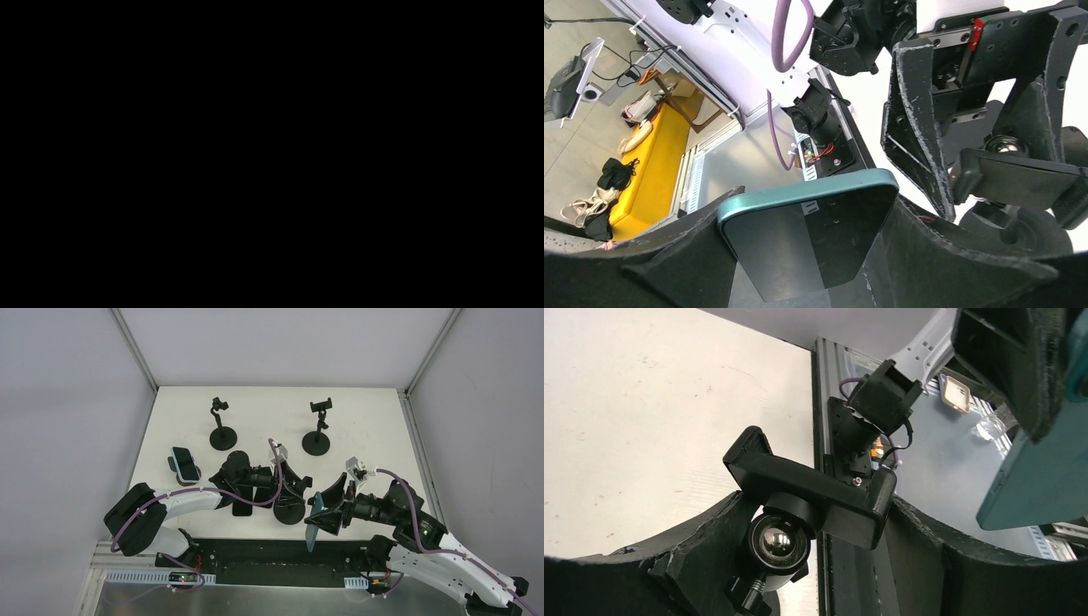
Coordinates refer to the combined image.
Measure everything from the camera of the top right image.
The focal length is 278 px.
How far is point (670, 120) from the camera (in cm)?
268.1
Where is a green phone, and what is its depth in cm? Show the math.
Location: (807, 251)
Edges: (733, 253), (883, 223)
Apparent size = √((883 − 733)² + (253 − 223)²) = 153 px
True size ≈ 6.8 cm
Distance from the camera = focal length × true size ÷ apparent size = 278 × 6.8 ÷ 153 = 12.4 cm
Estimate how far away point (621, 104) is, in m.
2.852
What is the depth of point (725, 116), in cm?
255.0
